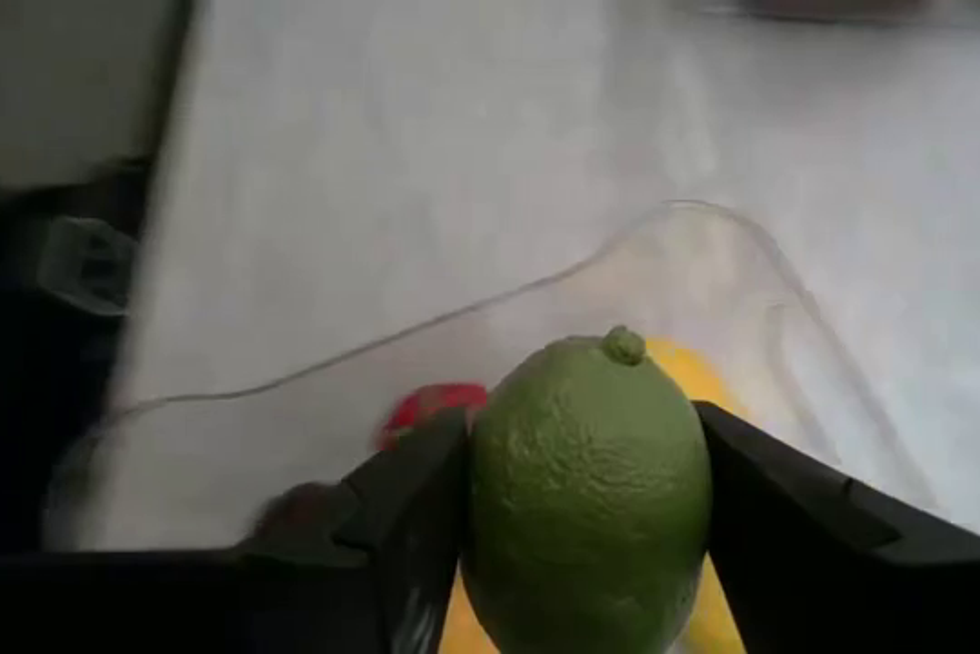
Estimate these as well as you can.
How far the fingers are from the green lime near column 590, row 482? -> It measures 0.027 m.
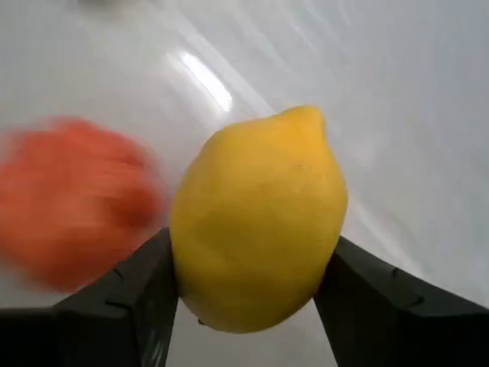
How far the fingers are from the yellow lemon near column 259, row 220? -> It measures 0.033 m.
